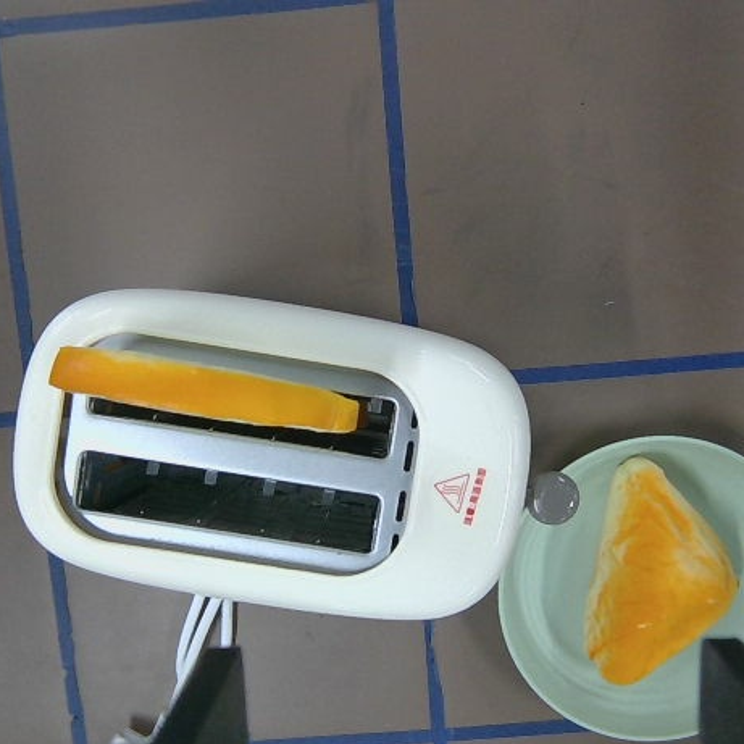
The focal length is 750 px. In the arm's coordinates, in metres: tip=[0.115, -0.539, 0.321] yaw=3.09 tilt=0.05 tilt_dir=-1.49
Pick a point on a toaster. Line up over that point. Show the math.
Toaster: at (384, 520)
Spot straight below the gripper: (443, 502)
Error right in the picture ≈ -0.026 m
Error up in the picture ≈ -0.008 m
Picture right, in the arm's axes = (cos(yaw), sin(yaw)) = (cos(3.09), sin(3.09)) = (-0.999, 0.052)
Picture up, in the arm's axes = (-sin(yaw), cos(yaw)) = (-0.052, -0.999)
Move = error right · picture right + error up · picture up = -0.026 · (-0.999, 0.052) + (-0.008) · (-0.052, -0.999) = (0.026, 0.007) m
Goal = tip + move = (0.115, -0.539) + (0.026, 0.007) = (0.141, -0.532) m
Distance to move = √(0.026² + 0.007²) = 0.027 m
Lined up before the move (within 0.02 m)? 0.027 ≥ 0.02, so no
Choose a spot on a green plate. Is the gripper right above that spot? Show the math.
Green plate: at (543, 593)
Spot straight below the gripper: (443, 502)
Error right in the picture ≈ 0.068 m
Error up in the picture ≈ -0.097 m
Picture right, in the arm's axes = (cos(yaw), sin(yaw)) = (cos(3.09), sin(3.09)) = (-0.999, 0.052)
Picture up, in the arm's axes = (-sin(yaw), cos(yaw)) = (-0.052, -0.999)
Move = error right · picture right + error up · picture up = 0.068 · (-0.999, 0.052) + (-0.097) · (-0.052, -0.999) = (-0.063, 0.100) m
Goal = tip + move = (0.115, -0.539) + (-0.063, 0.100) = (0.052, -0.439) m
Distance to move = √((-0.063)² + 0.100²) = 0.118 m
Lined up (within 0.02 m)? 0.118 ≥ 0.02, so no
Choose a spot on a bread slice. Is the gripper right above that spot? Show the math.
Bread slice: at (664, 585)
Spot straight below the gripper: (443, 502)
Error right in the picture ≈ 0.132 m
Error up in the picture ≈ -0.077 m
Picture right, in the arm's axes = (cos(yaw), sin(yaw)) = (cos(3.09), sin(3.09)) = (-0.999, 0.052)
Picture up, in the arm's axes = (-sin(yaw), cos(yaw)) = (-0.052, -0.999)
Move = error right · picture right + error up · picture up = 0.132 · (-0.999, 0.052) + (-0.077) · (-0.052, -0.999) = (-0.128, 0.084) m
Goal = tip + move = (0.115, -0.539) + (-0.128, 0.084) = (-0.013, -0.455) m
Distance to move = √((-0.128)² + 0.084²) = 0.153 m
Lined up (within 0.02 m)? 0.153 ≥ 0.02, so no
